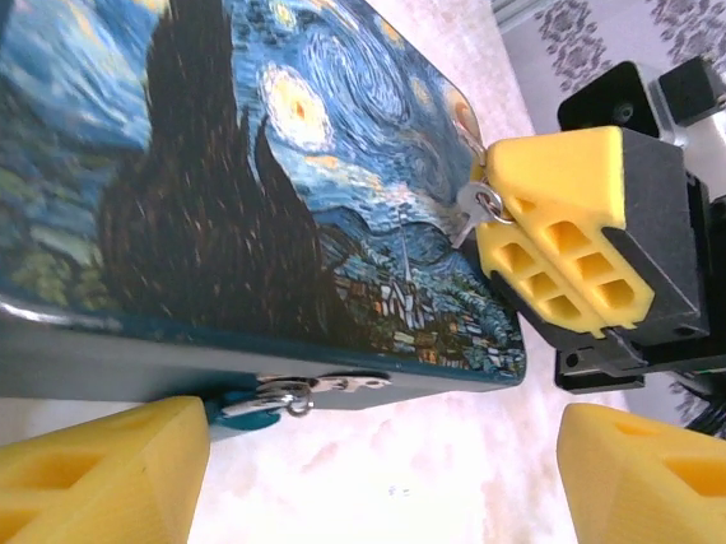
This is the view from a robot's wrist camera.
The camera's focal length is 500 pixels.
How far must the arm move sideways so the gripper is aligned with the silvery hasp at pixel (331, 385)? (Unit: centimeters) Looks like 1.3 centimeters to the left.
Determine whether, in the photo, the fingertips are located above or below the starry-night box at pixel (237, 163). The fingertips appear below the starry-night box at pixel (237, 163) in the photo.
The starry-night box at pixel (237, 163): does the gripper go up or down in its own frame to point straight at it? Go up.
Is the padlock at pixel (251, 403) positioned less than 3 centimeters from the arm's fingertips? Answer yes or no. No
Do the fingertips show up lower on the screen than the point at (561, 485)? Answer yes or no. No.
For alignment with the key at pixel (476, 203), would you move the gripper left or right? For the key at pixel (476, 203), it's right.
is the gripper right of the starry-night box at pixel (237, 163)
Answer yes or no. Yes
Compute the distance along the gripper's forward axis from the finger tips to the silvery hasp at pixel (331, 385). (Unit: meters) Around 0.027 meters to go.
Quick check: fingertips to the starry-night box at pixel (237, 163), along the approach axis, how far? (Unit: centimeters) I'd say 2.8 centimeters.
